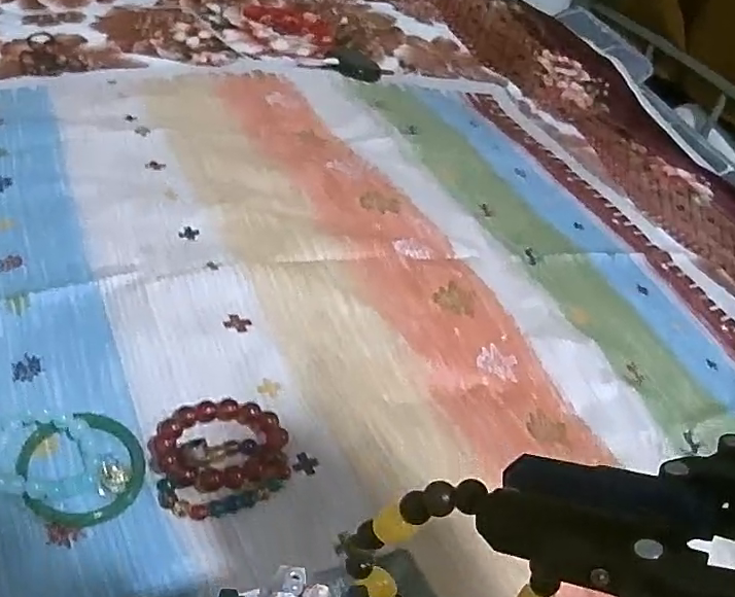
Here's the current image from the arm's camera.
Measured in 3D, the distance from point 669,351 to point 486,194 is 26.5 centimetres.
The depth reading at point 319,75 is 84.9 centimetres.
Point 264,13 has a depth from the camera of 91.5 centimetres.
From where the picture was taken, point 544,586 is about 16.1 centimetres away.
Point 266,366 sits 40.5 centimetres from the camera.
